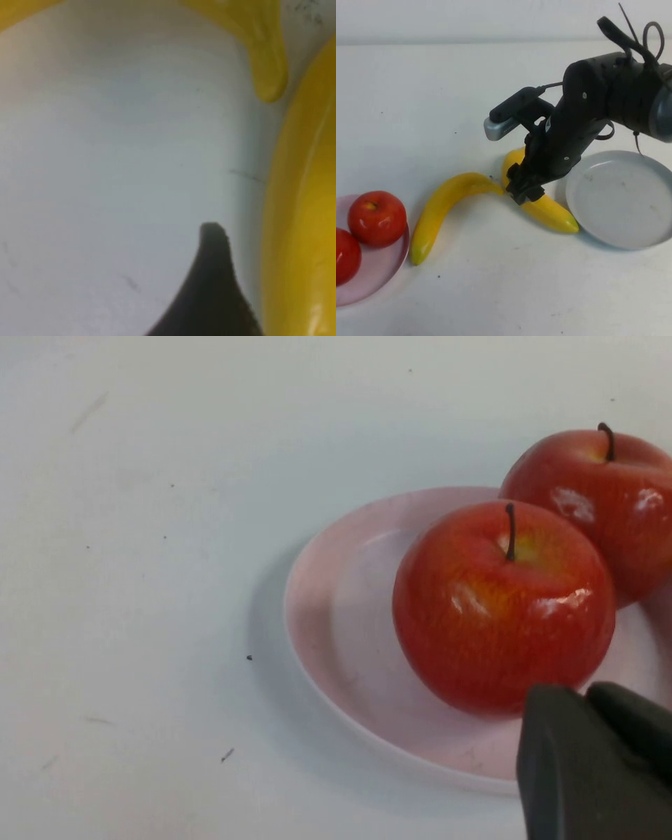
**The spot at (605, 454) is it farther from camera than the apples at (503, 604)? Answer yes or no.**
yes

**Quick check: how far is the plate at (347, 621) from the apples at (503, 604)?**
104 millimeters

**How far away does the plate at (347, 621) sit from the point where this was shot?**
292 millimeters

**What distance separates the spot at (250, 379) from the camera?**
496 millimeters

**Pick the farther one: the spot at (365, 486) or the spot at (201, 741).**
the spot at (365, 486)

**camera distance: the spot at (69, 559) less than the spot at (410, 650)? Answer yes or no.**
no

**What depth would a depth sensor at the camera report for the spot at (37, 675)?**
276 millimeters

